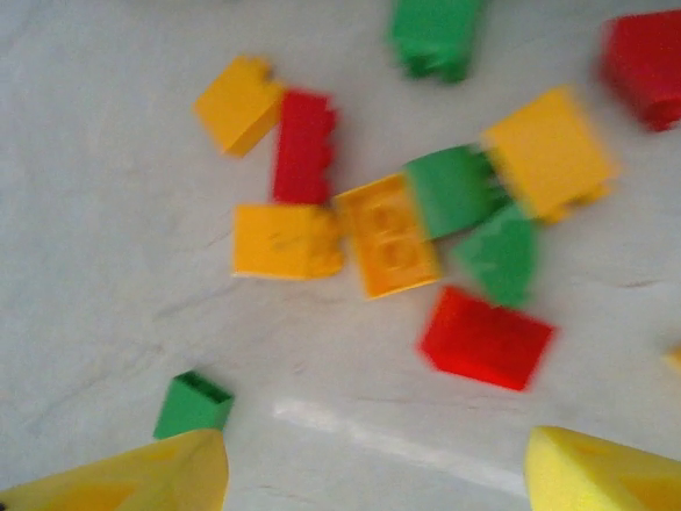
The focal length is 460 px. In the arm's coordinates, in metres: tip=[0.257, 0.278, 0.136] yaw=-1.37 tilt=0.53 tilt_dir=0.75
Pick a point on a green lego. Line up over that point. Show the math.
Green lego: pixel (198, 403)
Spot straight below the gripper: (441, 366)
Offset right in the image ≈ -0.131 m
Offset up in the image ≈ -0.030 m
Image right, in the arm's axes = (cos(yaw), sin(yaw)) = (cos(-1.37), sin(-1.37)) = (0.199, -0.980)
Image up, in the arm's axes = (-sin(yaw), cos(yaw)) = (0.980, 0.199)
Move = offset right * image right + offset up * image up = -0.131 * (0.199, -0.980) + (-0.030) * (0.980, 0.199) = (-0.055, 0.122) m
Goal = tip + move = (0.257, 0.278) + (-0.055, 0.122) = (0.202, 0.400) m
Length of the move = sqrt((-0.055)^2 + 0.122^2) = 0.134 m
Lined up before the move (within 0.02 m)? 0.134 >= 0.02, so no
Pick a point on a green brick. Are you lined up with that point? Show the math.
Green brick: pixel (456, 192)
Spot straight below the gripper: (441, 366)
Offset right in the image ≈ 0.006 m
Offset up in the image ≈ 0.068 m
Image right, in the arm's axes = (cos(yaw), sin(yaw)) = (cos(-1.37), sin(-1.37)) = (0.199, -0.980)
Image up, in the arm's axes = (-sin(yaw), cos(yaw)) = (0.980, 0.199)
Move = offset right * image right + offset up * image up = 0.006 * (0.199, -0.980) + 0.068 * (0.980, 0.199) = (0.068, 0.008) m
Goal = tip + move = (0.257, 0.278) + (0.068, 0.008) = (0.325, 0.286) m
Length of the move = sqrt(0.068^2 + 0.008^2) = 0.068 m
Lined up (within 0.02 m)? 0.068 >= 0.02, so no
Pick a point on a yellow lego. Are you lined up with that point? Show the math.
Yellow lego: pixel (553, 163)
Spot straight below the gripper: (441, 366)
Offset right in the image ≈ 0.042 m
Offset up in the image ≈ 0.075 m
Image right, in the arm's axes = (cos(yaw), sin(yaw)) = (cos(-1.37), sin(-1.37)) = (0.199, -0.980)
Image up, in the arm's axes = (-sin(yaw), cos(yaw)) = (0.980, 0.199)
Move = offset right * image right + offset up * image up = 0.042 * (0.199, -0.980) + 0.075 * (0.980, 0.199) = (0.082, -0.026) m
Goal = tip + move = (0.257, 0.278) + (0.082, -0.026) = (0.339, 0.252) m
Length of the move = sqrt(0.082^2 + (-0.026)^2) = 0.086 m
Lined up (within 0.02 m)? 0.086 >= 0.02, so no
